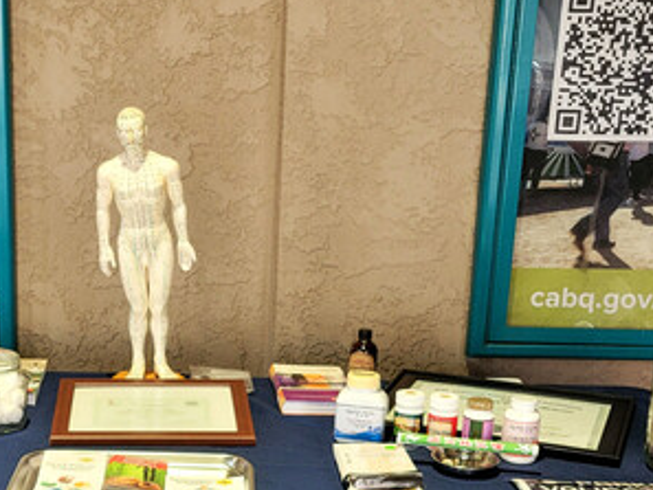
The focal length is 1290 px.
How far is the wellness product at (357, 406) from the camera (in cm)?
213.2
